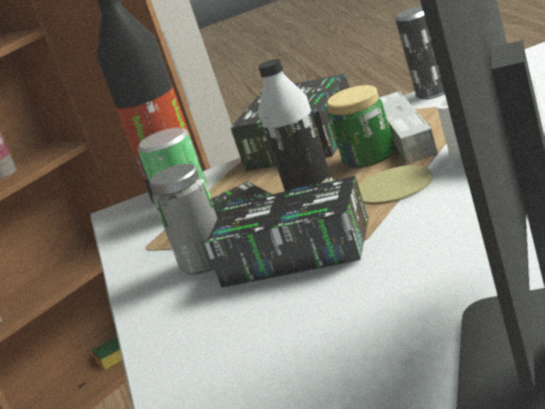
Prompt: What is the depth value of the can seen at (x=419, y=54)? Answer in a sentence.
Response: The photo places the can seen at (x=419, y=54) at a depth of 165 cm.

Prompt: Quick check: how far is the can seen at (x=419, y=54) from the spot at (x=299, y=363)? Answer in a sentence.
Response: The real-world distance between the can seen at (x=419, y=54) and the spot at (x=299, y=363) is approximately 71 cm.

Prompt: Which object, the coaster seen at (x=395, y=184) or the spot at (x=471, y=402), has more distance to the camera? Answer in a sentence.
Response: Between the coaster seen at (x=395, y=184) and the spot at (x=471, y=402), the object deeper in the scene is the coaster seen at (x=395, y=184).

